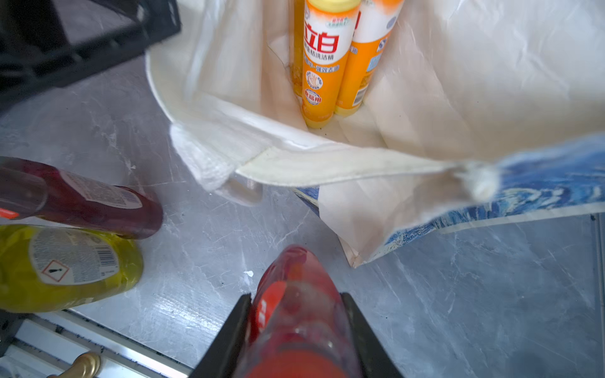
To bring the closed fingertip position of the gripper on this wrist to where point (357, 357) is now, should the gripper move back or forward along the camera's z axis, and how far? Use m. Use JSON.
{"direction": "back", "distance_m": 0.034}

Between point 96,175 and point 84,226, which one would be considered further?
point 96,175

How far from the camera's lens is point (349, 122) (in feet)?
1.193

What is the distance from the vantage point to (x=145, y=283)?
11.84 inches

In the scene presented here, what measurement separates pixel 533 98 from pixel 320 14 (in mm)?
169

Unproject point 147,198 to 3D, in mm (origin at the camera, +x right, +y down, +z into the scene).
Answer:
(-221, 20, 316)

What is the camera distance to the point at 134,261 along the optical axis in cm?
29.5

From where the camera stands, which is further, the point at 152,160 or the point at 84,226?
the point at 152,160

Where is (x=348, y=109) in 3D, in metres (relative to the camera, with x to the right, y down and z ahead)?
(0.086, -0.116, 0.348)

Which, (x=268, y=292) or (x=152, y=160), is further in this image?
(x=152, y=160)

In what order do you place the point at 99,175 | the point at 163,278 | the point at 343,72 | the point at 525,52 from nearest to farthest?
the point at 525,52 → the point at 343,72 → the point at 163,278 → the point at 99,175

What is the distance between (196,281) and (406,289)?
11.70 inches

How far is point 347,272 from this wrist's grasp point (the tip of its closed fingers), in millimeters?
230

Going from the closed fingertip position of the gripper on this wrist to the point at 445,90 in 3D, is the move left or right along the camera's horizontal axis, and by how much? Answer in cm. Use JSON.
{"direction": "right", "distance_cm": 14.8}

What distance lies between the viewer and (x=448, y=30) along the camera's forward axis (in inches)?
7.18

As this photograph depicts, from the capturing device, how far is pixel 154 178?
343 millimetres

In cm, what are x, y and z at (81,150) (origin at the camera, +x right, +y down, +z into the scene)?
(-36.2, -5.3, 35.7)

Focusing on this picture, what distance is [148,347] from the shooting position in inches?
11.09

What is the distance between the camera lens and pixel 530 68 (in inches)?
5.30

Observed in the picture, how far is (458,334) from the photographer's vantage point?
282mm

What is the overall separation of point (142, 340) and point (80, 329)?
8.9 centimetres

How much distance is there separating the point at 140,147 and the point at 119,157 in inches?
1.40

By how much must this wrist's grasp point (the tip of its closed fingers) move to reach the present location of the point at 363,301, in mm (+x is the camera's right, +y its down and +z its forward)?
(93, 100, 198)

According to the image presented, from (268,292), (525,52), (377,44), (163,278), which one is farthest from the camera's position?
(163,278)

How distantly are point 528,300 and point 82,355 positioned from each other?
0.600 meters

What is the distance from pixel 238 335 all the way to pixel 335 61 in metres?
0.248

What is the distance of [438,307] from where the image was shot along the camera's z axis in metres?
0.291
